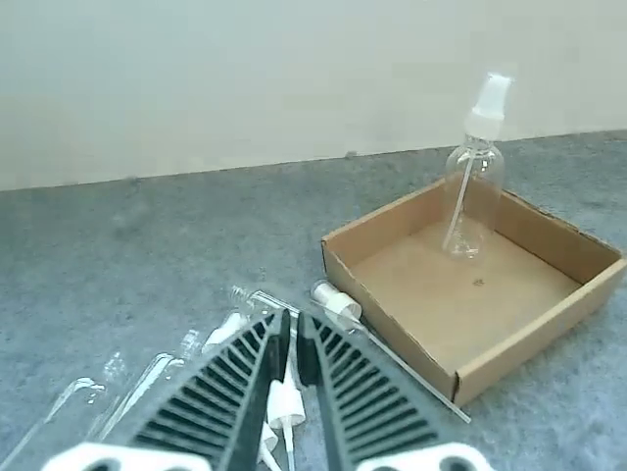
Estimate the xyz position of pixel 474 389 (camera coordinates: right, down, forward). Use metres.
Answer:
(0.089, 0.091, 0.264)

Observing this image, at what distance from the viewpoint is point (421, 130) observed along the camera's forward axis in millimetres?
499

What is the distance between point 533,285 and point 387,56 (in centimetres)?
26.4

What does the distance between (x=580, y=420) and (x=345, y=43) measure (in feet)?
1.230

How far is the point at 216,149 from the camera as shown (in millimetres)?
523

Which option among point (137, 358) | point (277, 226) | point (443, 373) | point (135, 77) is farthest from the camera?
point (135, 77)

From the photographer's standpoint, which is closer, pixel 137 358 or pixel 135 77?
pixel 137 358

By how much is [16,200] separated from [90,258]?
182 mm

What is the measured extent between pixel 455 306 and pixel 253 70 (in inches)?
12.33

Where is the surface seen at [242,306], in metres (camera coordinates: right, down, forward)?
(-0.067, 0.057, 0.357)

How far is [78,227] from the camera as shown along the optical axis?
468 millimetres

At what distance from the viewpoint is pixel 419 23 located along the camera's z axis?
428 mm

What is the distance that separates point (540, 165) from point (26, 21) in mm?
534

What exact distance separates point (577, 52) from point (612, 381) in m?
0.327

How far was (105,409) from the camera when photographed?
0.992 feet

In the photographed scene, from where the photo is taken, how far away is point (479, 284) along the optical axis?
0.344m

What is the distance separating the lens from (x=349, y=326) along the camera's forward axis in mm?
323

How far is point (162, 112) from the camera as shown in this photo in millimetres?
496

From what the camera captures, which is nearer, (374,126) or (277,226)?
(277,226)

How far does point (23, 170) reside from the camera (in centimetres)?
54.5

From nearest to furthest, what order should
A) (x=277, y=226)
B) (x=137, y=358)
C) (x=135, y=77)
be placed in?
1. (x=137, y=358)
2. (x=277, y=226)
3. (x=135, y=77)

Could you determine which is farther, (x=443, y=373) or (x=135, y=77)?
(x=135, y=77)

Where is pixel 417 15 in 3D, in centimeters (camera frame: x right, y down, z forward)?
(8.9, -21.1, 42.5)
